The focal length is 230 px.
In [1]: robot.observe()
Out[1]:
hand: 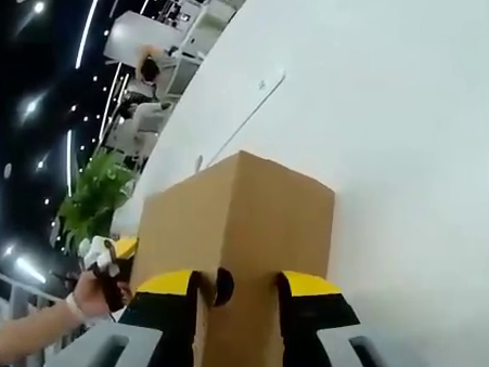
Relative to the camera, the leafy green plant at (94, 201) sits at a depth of 58.9 cm.
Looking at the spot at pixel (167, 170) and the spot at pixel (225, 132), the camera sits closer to the spot at pixel (225, 132).
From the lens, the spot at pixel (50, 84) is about 260.9 cm away.
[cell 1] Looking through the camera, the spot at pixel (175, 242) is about 15.3 cm away.
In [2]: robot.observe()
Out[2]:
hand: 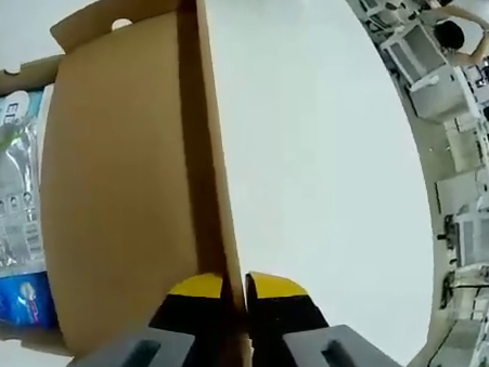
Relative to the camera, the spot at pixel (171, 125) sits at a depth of 14.0 cm.
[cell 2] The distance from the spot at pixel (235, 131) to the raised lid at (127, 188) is 18.7 cm.
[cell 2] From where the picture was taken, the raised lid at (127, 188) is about 13.2 cm away.
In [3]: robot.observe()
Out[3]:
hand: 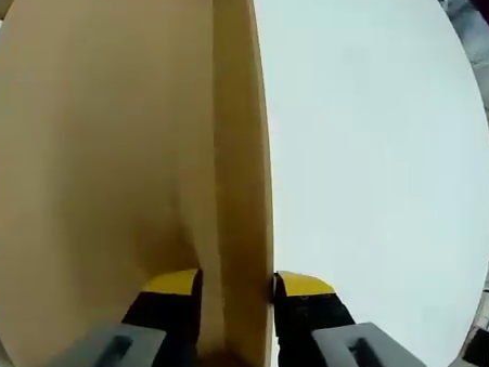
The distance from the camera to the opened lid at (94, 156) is 8.7 cm.
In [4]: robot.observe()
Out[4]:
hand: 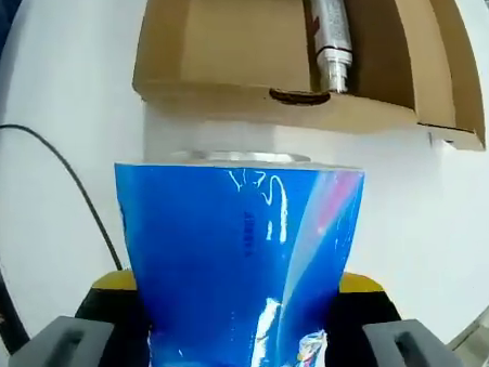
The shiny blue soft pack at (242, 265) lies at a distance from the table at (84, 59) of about 23.4 cm.
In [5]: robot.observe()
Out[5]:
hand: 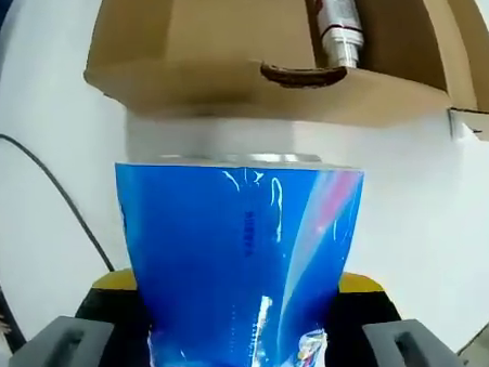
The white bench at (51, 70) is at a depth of 13.8 cm.
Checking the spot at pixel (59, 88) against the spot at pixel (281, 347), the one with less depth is the spot at pixel (281, 347).
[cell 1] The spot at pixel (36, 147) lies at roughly 286.5 cm from the camera.
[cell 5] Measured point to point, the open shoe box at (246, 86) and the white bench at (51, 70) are 20.3 cm apart.
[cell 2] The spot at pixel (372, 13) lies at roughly 132.3 cm from the camera.
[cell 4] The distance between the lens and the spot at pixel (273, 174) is 7.3 cm.
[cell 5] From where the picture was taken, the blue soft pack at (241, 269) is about 7.1 cm away.
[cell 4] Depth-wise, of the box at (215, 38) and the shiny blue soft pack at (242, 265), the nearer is the shiny blue soft pack.
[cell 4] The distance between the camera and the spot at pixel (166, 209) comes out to 7.3 cm.
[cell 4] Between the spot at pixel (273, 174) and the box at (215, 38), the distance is 15.8 cm.
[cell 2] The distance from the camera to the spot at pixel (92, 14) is 13.1 cm.
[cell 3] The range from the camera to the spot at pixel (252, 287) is 10.3 cm.
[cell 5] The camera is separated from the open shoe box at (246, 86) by 8.3 cm.
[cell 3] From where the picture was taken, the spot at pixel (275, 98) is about 15.7 cm away.
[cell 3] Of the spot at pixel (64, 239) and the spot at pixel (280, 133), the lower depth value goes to the spot at pixel (64, 239).
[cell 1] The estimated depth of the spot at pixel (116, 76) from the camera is 444.4 cm.
